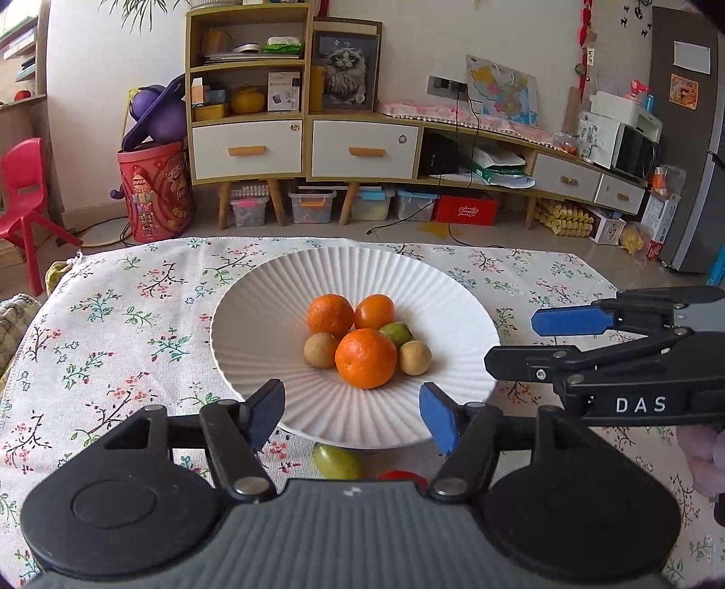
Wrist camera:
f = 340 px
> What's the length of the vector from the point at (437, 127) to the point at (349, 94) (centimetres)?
37.5
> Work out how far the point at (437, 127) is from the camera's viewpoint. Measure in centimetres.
104.1
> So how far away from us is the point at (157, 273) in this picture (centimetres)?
32.2
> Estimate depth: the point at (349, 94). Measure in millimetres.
1118
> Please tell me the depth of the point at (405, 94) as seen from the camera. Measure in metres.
1.167
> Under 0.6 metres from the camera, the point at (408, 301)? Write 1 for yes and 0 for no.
1
